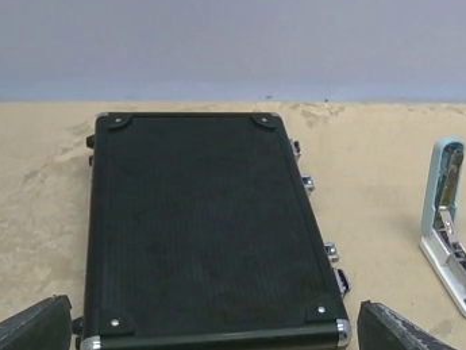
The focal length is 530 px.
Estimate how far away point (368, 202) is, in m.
0.600
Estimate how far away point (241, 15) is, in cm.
66.2
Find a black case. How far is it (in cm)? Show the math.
Location: (212, 281)
Edges: (88, 250), (324, 250)
Apparent span = 324 - 88 = 236 px
True span: about 19.9 cm
Distance from the camera = focal length * true span / apparent span = 530 * 19.9 / 236 = 44.7 cm
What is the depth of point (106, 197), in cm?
47.4
